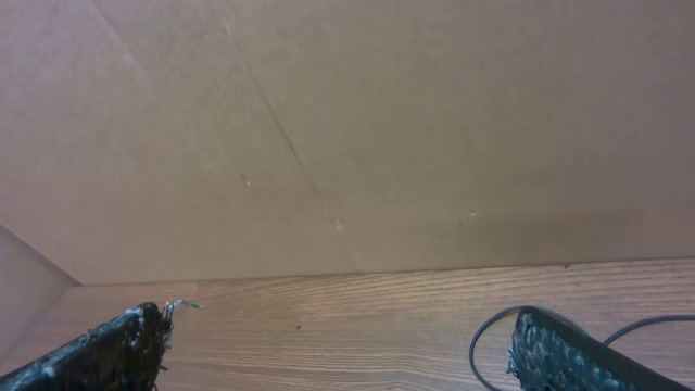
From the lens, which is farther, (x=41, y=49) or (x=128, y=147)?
(x=128, y=147)

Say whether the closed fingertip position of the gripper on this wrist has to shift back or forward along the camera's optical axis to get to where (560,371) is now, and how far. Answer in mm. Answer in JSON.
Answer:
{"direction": "back", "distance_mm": 19}

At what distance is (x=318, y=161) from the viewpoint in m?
0.452

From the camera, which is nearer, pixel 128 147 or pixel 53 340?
pixel 128 147

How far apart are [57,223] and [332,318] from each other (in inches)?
24.79

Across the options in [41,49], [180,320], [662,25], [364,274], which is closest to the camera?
[662,25]

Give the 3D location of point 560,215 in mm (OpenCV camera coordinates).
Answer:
(260, 26, 419)

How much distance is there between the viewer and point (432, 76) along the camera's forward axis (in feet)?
1.122

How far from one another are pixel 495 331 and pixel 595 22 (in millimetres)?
354

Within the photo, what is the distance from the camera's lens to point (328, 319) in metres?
0.557

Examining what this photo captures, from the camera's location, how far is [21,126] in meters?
0.539

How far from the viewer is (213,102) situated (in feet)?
1.396

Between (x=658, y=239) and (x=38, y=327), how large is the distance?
49.42 inches

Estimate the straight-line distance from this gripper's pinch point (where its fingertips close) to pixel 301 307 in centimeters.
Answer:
52.9

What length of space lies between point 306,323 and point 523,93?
448 millimetres

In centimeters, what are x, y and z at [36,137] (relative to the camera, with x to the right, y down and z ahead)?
(-48.6, -8.9, 55.1)

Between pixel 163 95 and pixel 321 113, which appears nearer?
pixel 321 113

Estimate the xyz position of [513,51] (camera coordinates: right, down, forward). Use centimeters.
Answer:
(14.9, -12.6, 30.9)

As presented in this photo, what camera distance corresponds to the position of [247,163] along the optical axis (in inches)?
19.04

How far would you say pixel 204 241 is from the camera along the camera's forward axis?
64.3 cm

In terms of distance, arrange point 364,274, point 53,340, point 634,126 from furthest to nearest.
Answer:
1. point 53,340
2. point 364,274
3. point 634,126

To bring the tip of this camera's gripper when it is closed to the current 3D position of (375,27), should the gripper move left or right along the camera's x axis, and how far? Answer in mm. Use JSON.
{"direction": "right", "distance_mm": 28}

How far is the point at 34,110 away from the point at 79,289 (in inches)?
24.46

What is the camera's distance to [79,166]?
0.579 metres

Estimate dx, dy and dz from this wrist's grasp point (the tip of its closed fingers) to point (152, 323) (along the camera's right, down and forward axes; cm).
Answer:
(-4.6, -0.4, -1.0)

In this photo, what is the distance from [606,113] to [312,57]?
0.941 ft

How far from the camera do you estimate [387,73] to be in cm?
35.1
